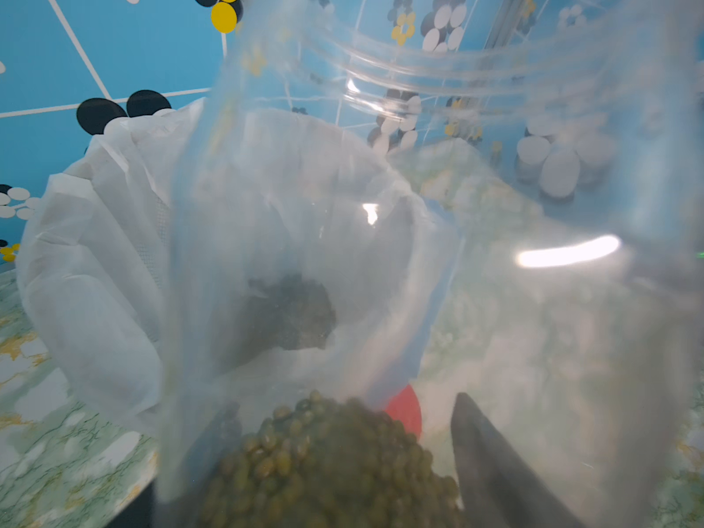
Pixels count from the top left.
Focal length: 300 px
How far away does pixel <126, 251> sit from the point where this was shot?
=> 20.7 centimetres
How far away does pixel <265, 394> sit from the point where this was shot?
=> 12.0 centimetres
How far away does pixel <56, 403> sit from the point where this was shot?
=> 34.3 centimetres
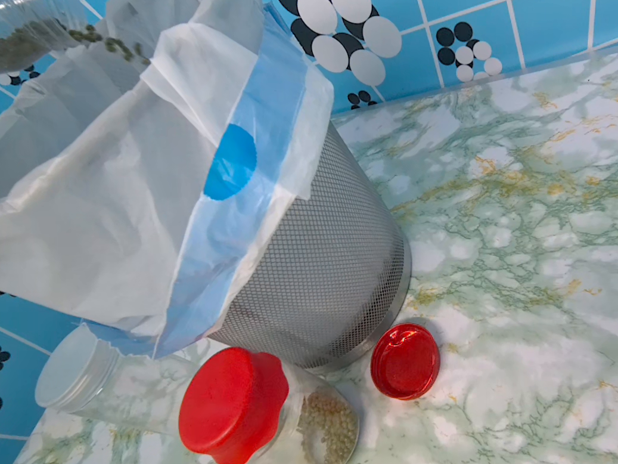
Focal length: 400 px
How far away does pixel <130, 293> sit from the point where this was shot?
=> 25.0 centimetres
How far away does pixel <43, 445> sit from the point where this was shot?
=> 62.6 centimetres
How far away does pixel <258, 381> sit from the point where this was shot?
=> 28.0 centimetres
